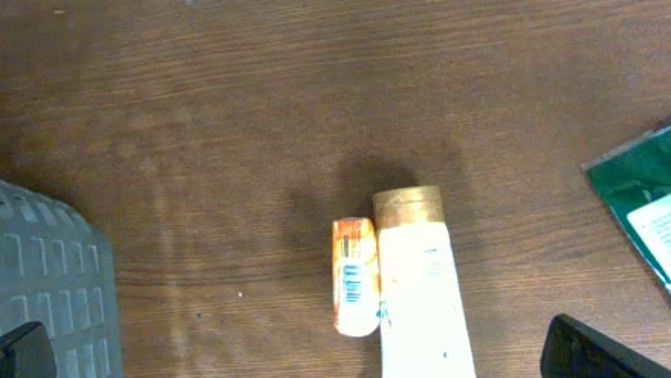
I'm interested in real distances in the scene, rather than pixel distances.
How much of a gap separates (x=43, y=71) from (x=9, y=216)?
0.226 metres

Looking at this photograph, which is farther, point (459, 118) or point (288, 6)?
point (288, 6)

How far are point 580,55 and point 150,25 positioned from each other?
13.95 inches

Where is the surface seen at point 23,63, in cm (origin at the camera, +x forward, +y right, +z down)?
(43.3, -28.8, -11.6)

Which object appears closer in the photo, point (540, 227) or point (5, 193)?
point (5, 193)

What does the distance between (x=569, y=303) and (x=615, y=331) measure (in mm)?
34

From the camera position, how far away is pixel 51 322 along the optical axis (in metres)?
0.282

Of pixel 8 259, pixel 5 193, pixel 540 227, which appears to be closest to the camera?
pixel 8 259

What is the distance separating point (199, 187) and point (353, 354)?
17.7 cm

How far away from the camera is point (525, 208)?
37.5 cm

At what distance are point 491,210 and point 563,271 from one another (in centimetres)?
6.4

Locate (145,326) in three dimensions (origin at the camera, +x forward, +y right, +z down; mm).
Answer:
(389, -152, 110)

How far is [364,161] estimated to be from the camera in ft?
1.281

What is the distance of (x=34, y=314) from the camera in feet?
0.872

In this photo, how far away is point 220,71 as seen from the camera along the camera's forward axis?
0.412 metres

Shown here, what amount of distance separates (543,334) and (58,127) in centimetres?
42.5

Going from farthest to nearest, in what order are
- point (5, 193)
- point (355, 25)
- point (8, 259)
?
point (355, 25)
point (5, 193)
point (8, 259)

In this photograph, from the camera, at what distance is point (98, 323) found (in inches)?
13.74

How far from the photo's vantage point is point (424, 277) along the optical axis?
13.00 inches

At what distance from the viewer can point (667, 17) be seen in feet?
1.257

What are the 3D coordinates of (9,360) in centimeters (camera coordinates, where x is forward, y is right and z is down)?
(7.9, -5.4, 2.8)

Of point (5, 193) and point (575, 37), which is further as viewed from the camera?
point (575, 37)

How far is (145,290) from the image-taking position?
39.3cm
